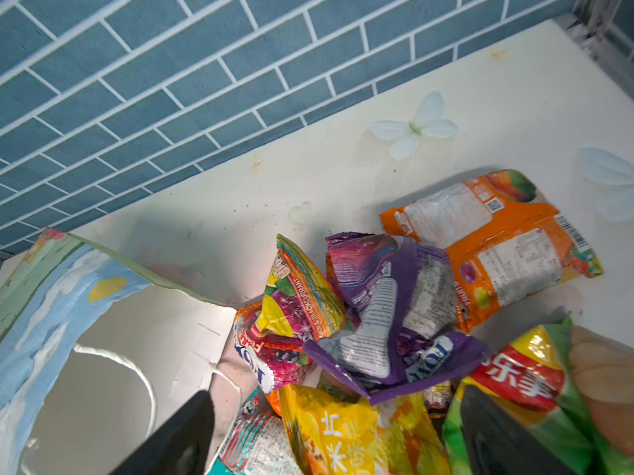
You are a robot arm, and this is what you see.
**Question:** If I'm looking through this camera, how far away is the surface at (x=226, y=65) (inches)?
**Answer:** about 15.0 in

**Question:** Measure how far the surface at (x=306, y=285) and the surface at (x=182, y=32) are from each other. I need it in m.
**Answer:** about 0.331 m

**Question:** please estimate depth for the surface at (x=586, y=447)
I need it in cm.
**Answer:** about 12.1 cm

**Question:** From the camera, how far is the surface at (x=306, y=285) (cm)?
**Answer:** about 24.5 cm

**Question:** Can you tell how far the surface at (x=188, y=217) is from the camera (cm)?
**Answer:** about 46.5 cm

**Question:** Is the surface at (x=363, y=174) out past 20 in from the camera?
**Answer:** nope

